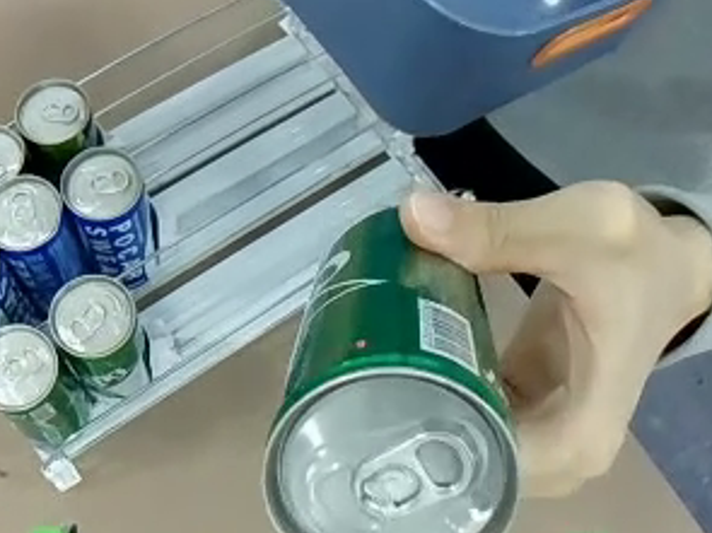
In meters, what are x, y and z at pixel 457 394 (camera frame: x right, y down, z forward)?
(0.022, 0.027, 0.182)

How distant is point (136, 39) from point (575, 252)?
0.583 meters

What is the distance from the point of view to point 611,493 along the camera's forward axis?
63.6cm

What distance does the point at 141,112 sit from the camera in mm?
698

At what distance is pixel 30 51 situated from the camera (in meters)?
0.711

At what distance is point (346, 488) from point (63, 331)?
1.116 feet

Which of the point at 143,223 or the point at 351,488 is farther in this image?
the point at 143,223

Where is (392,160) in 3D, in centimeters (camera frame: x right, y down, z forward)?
(3.0, -8.7, 70.8)

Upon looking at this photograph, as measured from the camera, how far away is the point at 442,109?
1.361ft

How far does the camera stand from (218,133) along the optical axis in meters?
0.697

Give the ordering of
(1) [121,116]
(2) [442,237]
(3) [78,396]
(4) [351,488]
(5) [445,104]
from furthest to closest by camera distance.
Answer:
(1) [121,116] > (3) [78,396] > (5) [445,104] > (2) [442,237] > (4) [351,488]

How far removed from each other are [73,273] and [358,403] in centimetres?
42.8

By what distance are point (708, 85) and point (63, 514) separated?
550mm

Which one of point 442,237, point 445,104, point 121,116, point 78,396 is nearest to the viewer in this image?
point 442,237

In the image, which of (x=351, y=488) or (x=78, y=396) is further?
(x=78, y=396)

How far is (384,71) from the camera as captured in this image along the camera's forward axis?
0.412 meters

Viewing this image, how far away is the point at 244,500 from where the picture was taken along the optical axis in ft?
1.962

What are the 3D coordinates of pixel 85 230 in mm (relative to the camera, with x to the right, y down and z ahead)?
(-171, -24, 532)

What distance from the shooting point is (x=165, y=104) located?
0.701m

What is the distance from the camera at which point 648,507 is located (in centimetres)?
63.6

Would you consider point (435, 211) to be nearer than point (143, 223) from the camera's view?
Yes

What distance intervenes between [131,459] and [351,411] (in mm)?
457

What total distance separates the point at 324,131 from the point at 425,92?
1.021 ft
